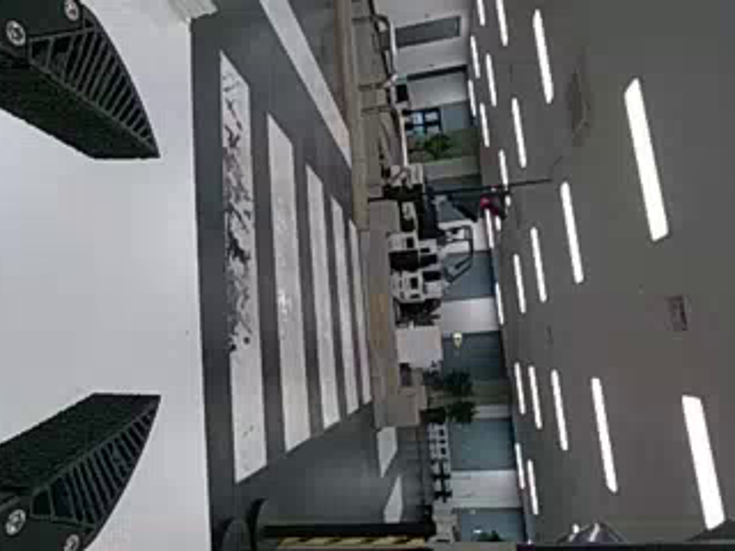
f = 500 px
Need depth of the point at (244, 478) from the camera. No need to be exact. 241 centimeters
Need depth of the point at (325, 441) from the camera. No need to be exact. 395 centimeters
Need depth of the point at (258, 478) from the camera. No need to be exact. 258 centimeters
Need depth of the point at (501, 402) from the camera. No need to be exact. 1375 centimeters
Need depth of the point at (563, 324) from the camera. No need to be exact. 738 centimeters
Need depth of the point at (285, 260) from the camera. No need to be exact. 346 centimeters
